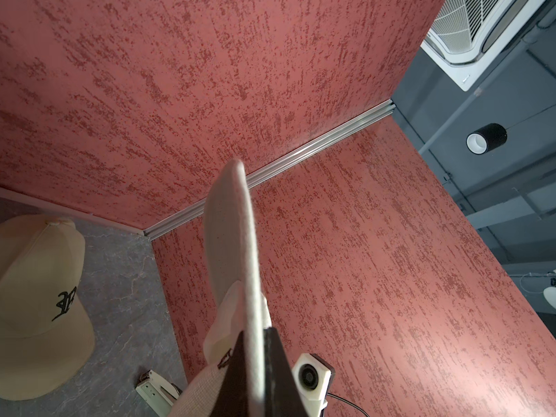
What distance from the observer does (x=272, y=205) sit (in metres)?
0.810

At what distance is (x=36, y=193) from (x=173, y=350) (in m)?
0.496

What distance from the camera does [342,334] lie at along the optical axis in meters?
0.698

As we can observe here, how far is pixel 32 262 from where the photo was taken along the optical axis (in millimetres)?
286

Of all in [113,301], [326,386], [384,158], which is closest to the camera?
[326,386]

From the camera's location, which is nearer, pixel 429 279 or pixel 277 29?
pixel 277 29

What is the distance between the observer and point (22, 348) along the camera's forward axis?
0.294m

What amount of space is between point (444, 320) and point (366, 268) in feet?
0.761

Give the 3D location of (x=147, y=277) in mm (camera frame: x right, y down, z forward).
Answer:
(-390, 191, 667)

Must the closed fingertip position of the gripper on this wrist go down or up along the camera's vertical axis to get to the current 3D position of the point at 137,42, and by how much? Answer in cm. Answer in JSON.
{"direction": "up", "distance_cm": 26.5}

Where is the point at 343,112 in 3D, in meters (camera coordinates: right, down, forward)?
(0.202, -0.283, 0.753)

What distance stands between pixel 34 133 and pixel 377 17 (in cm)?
64.5

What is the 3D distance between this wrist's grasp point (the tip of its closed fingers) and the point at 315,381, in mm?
193

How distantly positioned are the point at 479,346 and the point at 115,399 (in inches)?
34.42

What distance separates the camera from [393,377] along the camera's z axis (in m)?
0.665

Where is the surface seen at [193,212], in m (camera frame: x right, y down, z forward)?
(-0.301, 0.014, 0.808)

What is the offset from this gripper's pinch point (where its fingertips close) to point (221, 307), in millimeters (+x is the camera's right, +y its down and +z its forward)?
(-23, 0, 30)

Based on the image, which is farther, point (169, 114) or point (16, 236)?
point (169, 114)

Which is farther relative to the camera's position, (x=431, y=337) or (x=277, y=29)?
(x=431, y=337)

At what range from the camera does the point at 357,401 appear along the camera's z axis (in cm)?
65.5

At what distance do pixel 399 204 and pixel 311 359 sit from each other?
2.130ft

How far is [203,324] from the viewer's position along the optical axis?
728mm

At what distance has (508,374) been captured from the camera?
653mm

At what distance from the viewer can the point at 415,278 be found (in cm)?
72.4

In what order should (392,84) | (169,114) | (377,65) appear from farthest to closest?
(392,84)
(377,65)
(169,114)

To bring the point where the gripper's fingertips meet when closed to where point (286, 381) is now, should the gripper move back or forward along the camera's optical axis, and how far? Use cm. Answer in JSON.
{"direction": "back", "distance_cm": 2.7}

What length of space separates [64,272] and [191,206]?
1.617 feet
